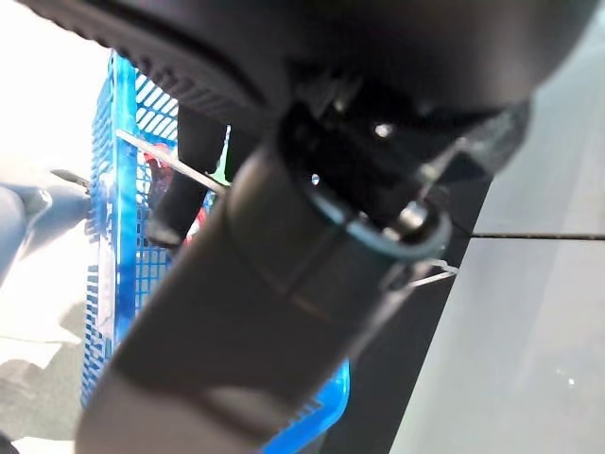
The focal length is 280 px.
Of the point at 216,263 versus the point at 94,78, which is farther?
the point at 94,78

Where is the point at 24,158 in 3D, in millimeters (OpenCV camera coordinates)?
(-406, -121, 403)

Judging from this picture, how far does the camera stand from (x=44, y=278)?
407 millimetres

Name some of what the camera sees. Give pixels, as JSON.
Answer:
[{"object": "wire handle", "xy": [176, 163]}]

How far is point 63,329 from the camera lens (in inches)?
16.40

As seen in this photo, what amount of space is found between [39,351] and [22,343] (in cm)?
2.4

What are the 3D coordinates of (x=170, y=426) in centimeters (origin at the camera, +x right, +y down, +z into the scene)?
(-2.4, 3.4, 5.2)

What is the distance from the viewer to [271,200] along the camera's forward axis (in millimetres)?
45

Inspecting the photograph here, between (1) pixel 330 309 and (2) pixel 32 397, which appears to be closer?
(1) pixel 330 309

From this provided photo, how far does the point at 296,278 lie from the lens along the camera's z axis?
4.5 centimetres

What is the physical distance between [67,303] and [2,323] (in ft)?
0.275

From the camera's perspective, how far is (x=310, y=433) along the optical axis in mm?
297

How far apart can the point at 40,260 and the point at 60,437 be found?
26.7cm

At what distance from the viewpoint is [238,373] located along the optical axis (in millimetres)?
49

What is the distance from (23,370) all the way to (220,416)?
542 millimetres

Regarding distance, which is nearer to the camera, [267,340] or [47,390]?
[267,340]

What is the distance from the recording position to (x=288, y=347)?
0.048 metres

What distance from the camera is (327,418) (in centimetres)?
31.9
